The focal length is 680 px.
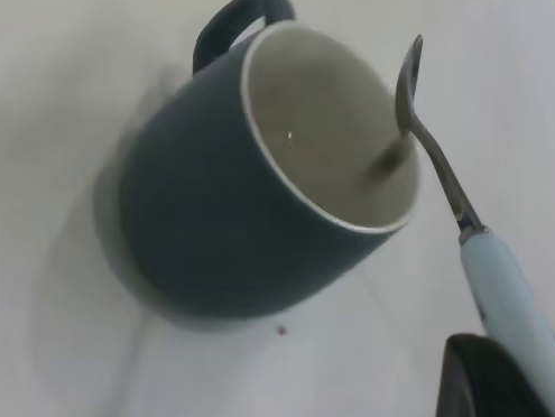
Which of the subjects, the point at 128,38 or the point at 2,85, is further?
the point at 128,38

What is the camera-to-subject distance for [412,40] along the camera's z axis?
18.78 inches

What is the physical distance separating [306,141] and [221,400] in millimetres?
104

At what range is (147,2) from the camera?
1.075 ft

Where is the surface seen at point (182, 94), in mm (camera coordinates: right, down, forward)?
(-33, -39, 236)

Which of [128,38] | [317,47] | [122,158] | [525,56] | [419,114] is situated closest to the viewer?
[317,47]

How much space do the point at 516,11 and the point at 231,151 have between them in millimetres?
490

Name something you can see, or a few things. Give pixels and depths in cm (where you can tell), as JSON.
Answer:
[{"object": "blue spoon", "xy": [449, 193]}, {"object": "grey cup", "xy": [247, 198], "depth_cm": 20.9}]

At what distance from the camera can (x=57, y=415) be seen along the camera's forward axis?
223 mm

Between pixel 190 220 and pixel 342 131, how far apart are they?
0.066m

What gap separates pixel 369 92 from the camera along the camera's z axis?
0.832ft

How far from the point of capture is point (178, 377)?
0.256m

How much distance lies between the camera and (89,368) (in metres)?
0.236

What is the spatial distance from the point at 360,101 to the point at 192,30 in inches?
4.81

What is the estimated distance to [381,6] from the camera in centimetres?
46.8

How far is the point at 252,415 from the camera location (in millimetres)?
269

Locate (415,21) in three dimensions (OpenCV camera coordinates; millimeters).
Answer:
(96, -130, 490)

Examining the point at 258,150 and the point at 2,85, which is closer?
the point at 258,150
